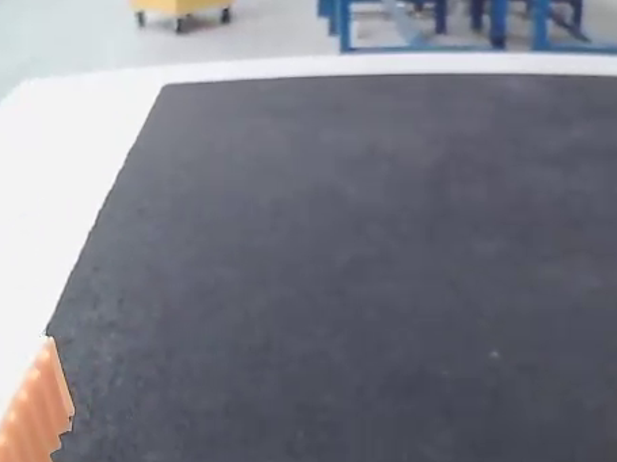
Tell me the distance from the viewpoint to pixel (534, 95). (in m) Roughly is fine. Digits only. 0.89
If I'm looking through this camera, how far away is pixel (416, 289)? (in m) Roughly is fine. Digits only. 0.50
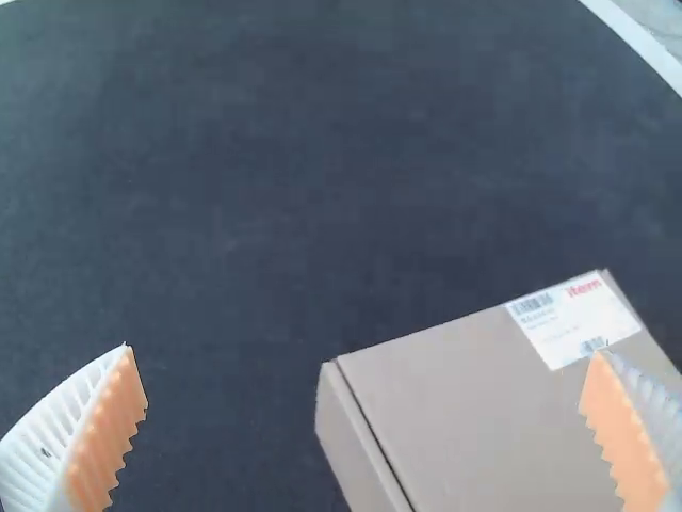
Tell me the distance from the viewpoint to the box @ (501, 396). (in m) Roughly is fine. Digits only. 0.26
If I'm looking through this camera, how far away is pixel (550, 445)? (in m) Roughly is fine. Digits only. 0.24
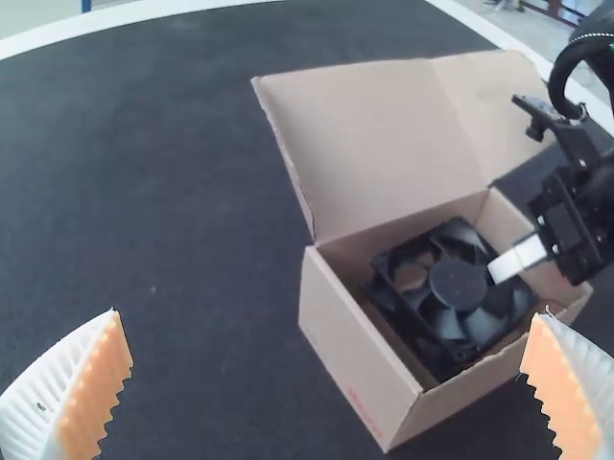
Tell me the distance from the viewpoint to the box @ (384, 162). (in m) Roughly is fine. Digits only. 0.38
If I'm looking through this camera, how far away is pixel (508, 242)? (in m) Roughly is fine. Digits only. 0.42
